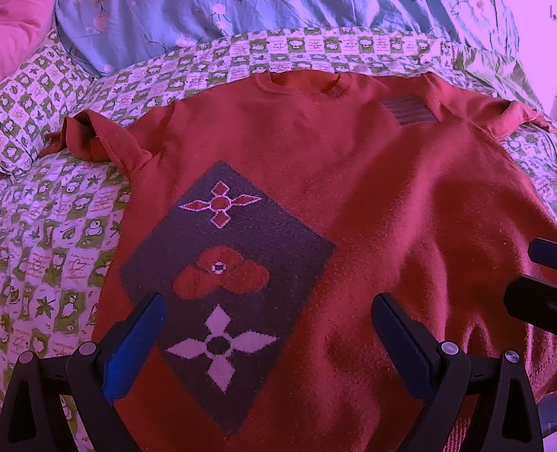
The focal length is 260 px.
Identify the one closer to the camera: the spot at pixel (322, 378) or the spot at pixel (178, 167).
Looking at the spot at pixel (322, 378) and the spot at pixel (178, 167), what sits nearer the lens is the spot at pixel (322, 378).
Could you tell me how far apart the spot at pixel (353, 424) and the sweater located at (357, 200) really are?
The real-world distance between the spot at pixel (353, 424) and the sweater located at (357, 200) is approximately 184 millimetres.
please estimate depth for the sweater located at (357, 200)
The camera is separated from the sweater located at (357, 200) by 229 millimetres.
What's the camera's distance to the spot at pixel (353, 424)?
The image puts the spot at pixel (353, 424) at a depth of 114 millimetres.
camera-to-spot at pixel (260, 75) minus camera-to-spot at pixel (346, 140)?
From the camera, the spot at pixel (260, 75) is more distant than the spot at pixel (346, 140) by 102 millimetres.
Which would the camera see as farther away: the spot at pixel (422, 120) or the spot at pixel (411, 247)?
Of the spot at pixel (422, 120) and the spot at pixel (411, 247), the more distant from the viewpoint is the spot at pixel (422, 120).
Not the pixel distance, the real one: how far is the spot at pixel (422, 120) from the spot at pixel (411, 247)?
Measured point to point, the spot at pixel (422, 120) and the spot at pixel (411, 247) are 239 millimetres apart.
